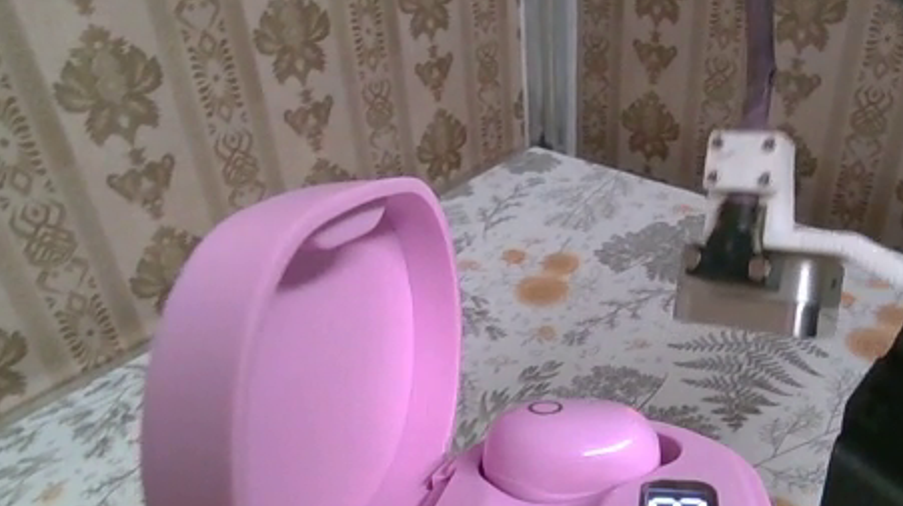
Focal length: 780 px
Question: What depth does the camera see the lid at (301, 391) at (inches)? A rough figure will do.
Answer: The lid at (301, 391) lies at roughly 3 in from the camera.

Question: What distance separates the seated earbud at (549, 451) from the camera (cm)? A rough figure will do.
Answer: From the lens, the seated earbud at (549, 451) is about 9 cm away.

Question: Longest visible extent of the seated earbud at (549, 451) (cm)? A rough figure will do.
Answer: At its longest, the seated earbud at (549, 451) measures roughly 2 cm.

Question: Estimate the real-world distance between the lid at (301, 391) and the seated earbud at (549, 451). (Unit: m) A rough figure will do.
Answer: A straight line from the lid at (301, 391) to the seated earbud at (549, 451) would be 0.03 m long.

